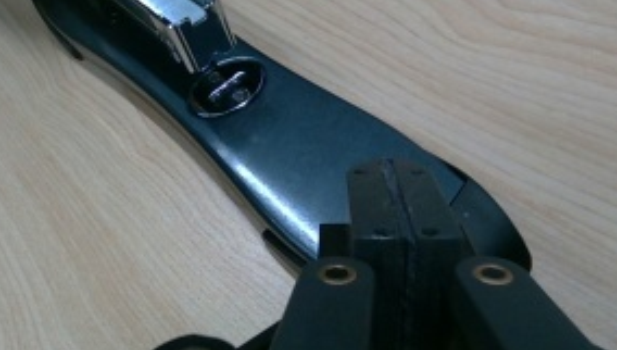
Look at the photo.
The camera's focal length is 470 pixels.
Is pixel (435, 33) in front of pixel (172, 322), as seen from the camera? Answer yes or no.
no
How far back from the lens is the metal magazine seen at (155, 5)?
I'd say 14.5 cm.
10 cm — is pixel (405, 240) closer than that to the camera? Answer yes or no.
yes
